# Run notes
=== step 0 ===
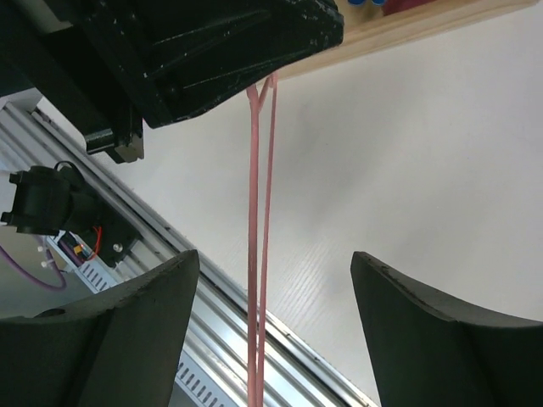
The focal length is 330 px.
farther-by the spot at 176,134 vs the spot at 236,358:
8 cm
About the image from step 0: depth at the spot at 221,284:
47 cm
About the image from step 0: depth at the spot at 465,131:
43 cm
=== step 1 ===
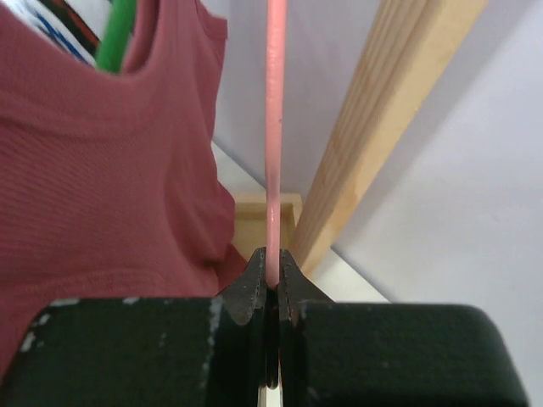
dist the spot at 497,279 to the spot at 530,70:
20 cm
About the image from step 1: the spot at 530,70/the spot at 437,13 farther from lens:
The spot at 530,70
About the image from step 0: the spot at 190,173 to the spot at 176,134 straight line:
7 cm
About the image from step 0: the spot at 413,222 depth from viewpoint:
43 cm
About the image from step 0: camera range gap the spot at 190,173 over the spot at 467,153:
9 cm
